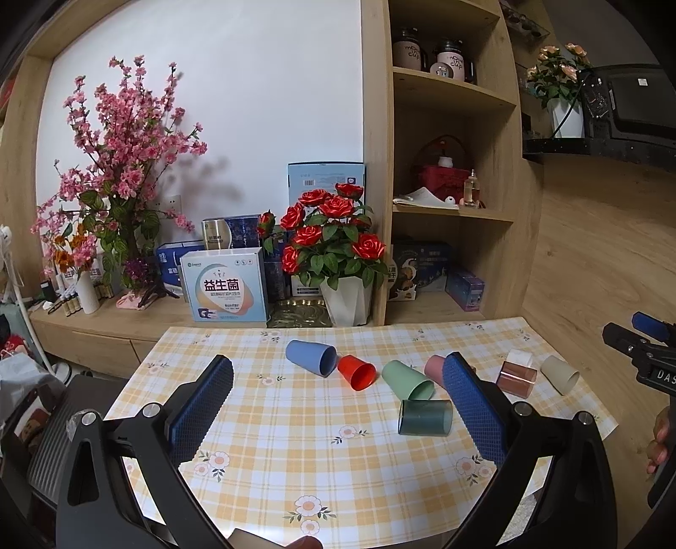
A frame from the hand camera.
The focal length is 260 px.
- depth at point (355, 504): 11 inches
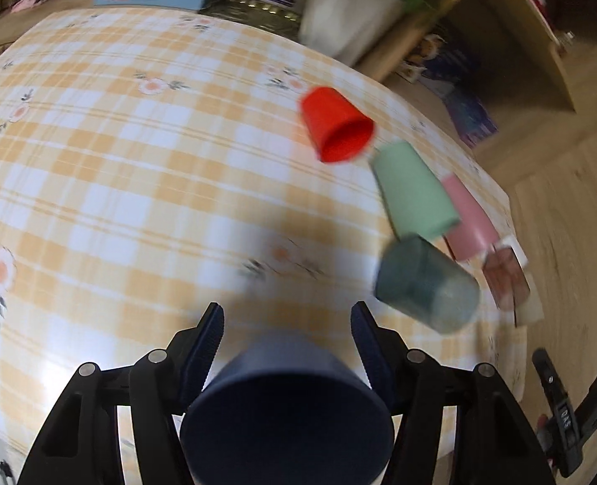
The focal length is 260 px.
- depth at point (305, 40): 15 inches
